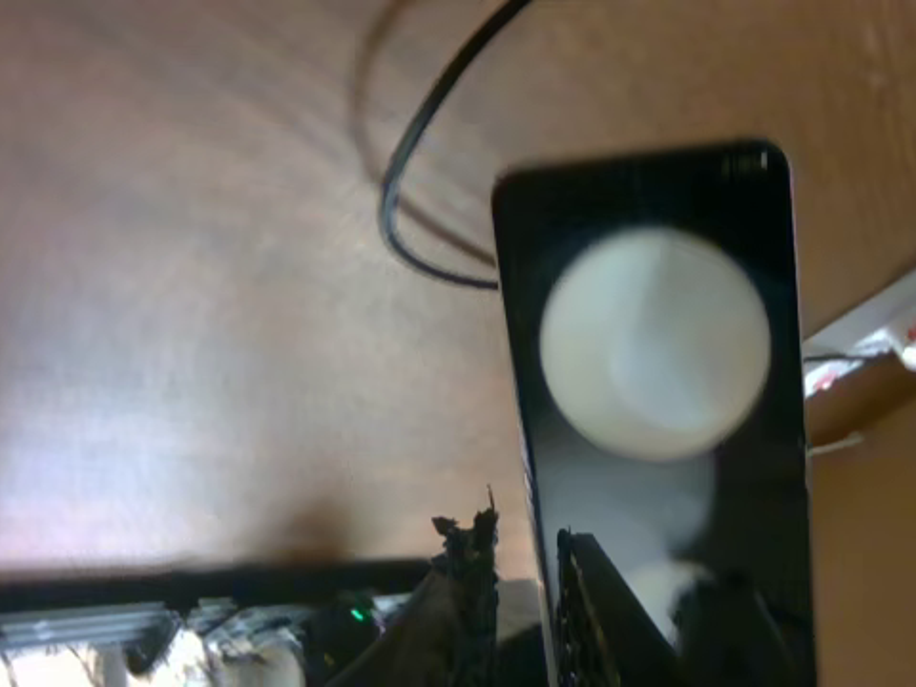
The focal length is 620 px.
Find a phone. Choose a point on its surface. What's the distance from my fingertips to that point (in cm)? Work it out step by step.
Where the fingertips would meet: at (533, 563), depth ~ 9.5 cm
Phone: at (645, 241), depth ~ 15.0 cm
Ahead = object depth - fingertip depth = 15.0 - 9.5 = 5.5 cm
Right of the fingertips ~ 2.7 cm
Down from the fingertips ~ -5.9 cm
Total distance = sqrt(ahead**2 + right**2 + down**2) = sqrt(5.5**2 + 2.7**2 + (-5.9)**2) = 8.5 cm
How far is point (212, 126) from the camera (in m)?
0.177
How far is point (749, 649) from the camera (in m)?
0.157
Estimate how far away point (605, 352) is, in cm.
15.6
